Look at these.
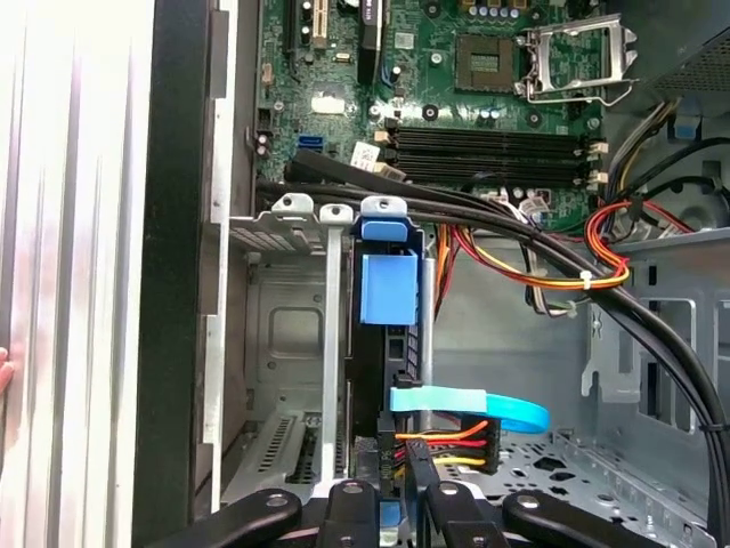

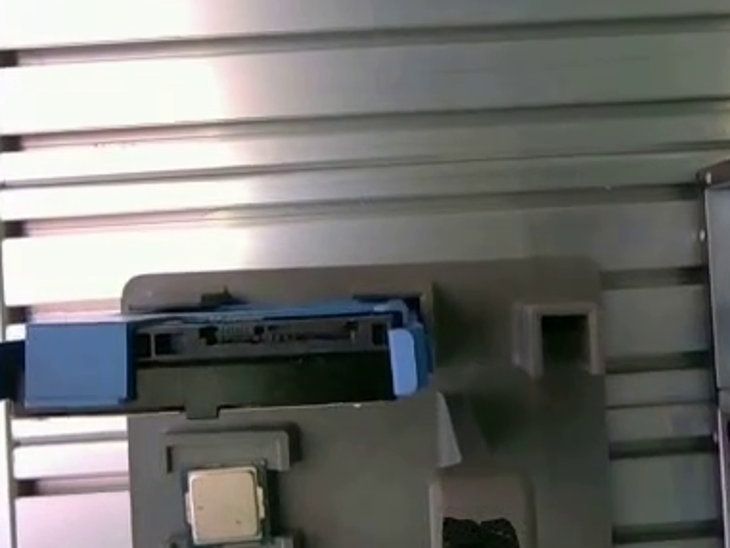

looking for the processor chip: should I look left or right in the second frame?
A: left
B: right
A
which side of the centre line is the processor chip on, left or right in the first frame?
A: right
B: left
A
